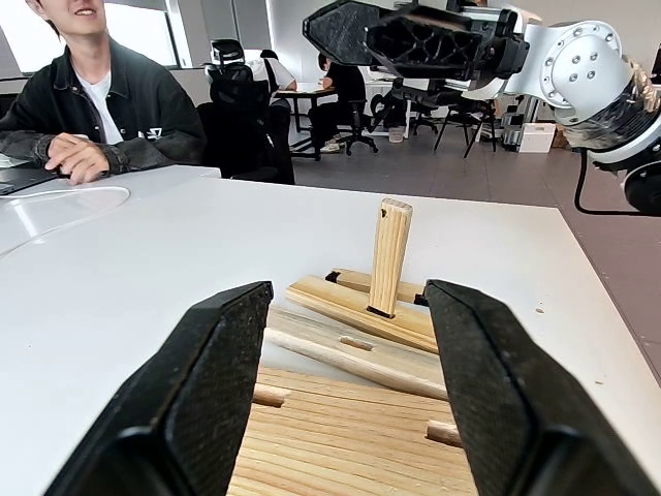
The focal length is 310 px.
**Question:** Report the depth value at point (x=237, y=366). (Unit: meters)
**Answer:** 0.074

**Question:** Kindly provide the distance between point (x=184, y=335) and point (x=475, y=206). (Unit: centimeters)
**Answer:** 60.5

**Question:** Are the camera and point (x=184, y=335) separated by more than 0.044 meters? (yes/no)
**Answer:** Yes.

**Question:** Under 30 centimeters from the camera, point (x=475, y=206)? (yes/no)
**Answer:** No.

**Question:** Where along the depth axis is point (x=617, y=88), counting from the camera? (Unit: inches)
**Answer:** 8.5

